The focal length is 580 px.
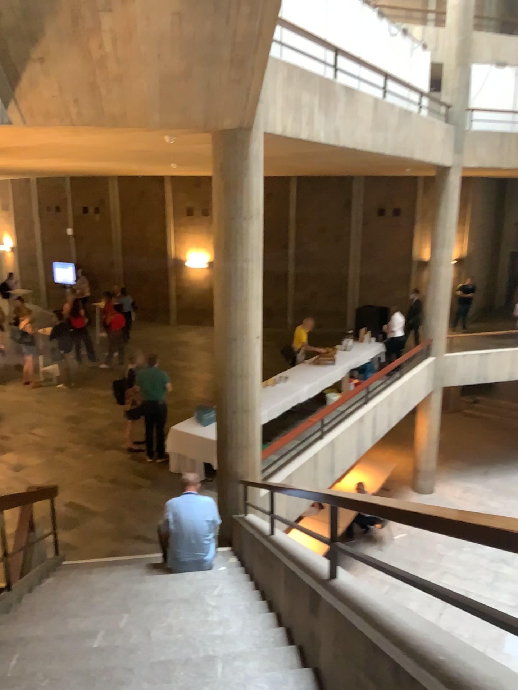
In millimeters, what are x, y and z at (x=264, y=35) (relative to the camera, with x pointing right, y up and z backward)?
(50, 2351, -4496)

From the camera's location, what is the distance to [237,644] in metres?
3.19

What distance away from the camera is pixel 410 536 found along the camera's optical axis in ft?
7.74

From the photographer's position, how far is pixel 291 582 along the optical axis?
328cm

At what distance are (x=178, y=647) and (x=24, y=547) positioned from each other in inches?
86.8

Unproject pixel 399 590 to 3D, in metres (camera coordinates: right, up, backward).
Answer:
(0.56, -1.01, -2.31)

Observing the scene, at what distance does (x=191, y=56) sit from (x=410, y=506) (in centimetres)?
401

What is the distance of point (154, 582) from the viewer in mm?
4750

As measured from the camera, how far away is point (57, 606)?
13.7 ft

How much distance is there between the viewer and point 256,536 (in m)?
4.48

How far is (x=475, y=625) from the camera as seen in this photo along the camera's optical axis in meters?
1.77

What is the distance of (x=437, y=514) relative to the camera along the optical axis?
5.05ft

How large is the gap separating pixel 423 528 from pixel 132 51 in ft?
13.8

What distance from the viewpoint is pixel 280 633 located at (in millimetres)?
3359

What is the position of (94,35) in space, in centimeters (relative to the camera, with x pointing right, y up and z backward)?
(-122, 226, -432)
